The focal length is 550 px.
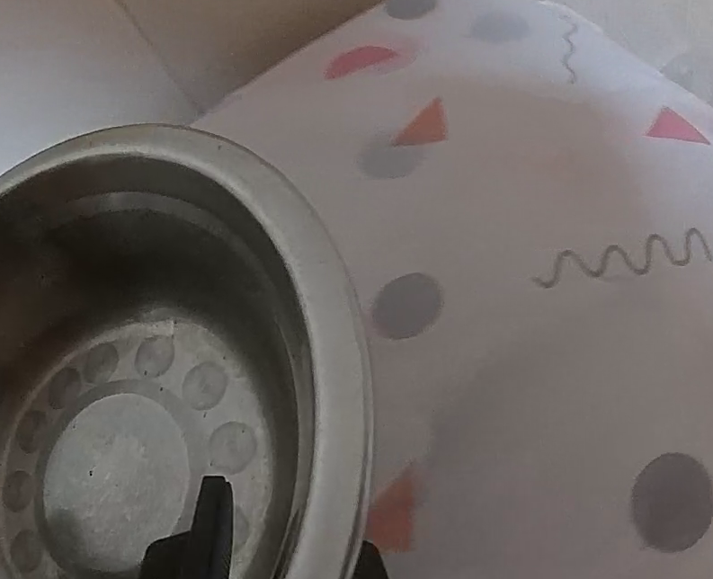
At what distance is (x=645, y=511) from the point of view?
6.90 inches

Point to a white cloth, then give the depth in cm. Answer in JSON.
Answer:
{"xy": [633, 349], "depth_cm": 20.2}

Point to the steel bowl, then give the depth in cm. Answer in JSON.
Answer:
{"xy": [111, 403], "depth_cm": 14.9}

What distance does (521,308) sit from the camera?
0.731ft

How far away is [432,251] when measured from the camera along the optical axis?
0.812ft

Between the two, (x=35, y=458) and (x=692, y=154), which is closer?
(x=35, y=458)

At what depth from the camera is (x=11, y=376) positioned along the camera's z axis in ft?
0.490

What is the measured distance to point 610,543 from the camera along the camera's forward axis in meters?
0.174

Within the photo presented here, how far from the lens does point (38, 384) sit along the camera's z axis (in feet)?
0.499

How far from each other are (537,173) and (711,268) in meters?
0.091

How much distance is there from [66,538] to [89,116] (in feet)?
0.864

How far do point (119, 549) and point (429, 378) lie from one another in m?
0.134

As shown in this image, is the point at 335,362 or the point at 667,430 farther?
the point at 667,430

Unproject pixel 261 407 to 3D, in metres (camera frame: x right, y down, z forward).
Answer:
(-0.024, 0.031, 0.141)

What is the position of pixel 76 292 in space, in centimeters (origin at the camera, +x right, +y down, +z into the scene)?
(-8.2, 0.0, 15.2)

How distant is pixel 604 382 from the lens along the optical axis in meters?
0.201

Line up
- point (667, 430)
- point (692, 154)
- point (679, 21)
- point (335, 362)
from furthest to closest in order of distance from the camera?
point (679, 21) → point (692, 154) → point (667, 430) → point (335, 362)

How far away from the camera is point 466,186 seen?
0.258 meters

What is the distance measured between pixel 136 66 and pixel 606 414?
30.7 centimetres
